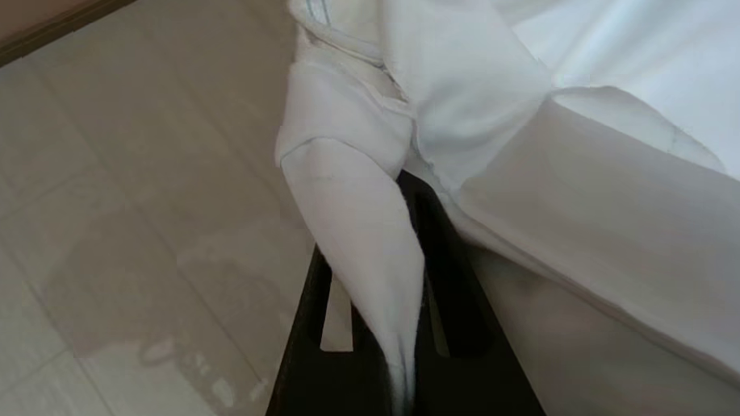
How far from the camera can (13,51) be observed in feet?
2.851

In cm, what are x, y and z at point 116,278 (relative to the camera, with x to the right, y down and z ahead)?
(-39.6, 11.0, 79.0)

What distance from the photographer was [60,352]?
2.427 feet

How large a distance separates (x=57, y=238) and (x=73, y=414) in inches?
10.68

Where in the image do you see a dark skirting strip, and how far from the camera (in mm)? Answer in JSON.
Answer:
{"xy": [45, 30], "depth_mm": 888}

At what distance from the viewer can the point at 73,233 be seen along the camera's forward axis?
802 mm

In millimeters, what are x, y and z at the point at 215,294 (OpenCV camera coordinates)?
(-243, 136, 805)

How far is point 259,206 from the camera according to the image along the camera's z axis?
2.842 feet

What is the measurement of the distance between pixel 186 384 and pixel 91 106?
50.4 cm

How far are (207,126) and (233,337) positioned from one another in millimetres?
368

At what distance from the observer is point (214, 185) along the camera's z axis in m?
0.867

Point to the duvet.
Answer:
(364, 186)

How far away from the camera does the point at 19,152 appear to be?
0.831 metres

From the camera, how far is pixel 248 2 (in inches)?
39.47

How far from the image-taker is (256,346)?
78.8 cm

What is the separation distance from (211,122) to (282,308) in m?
0.351
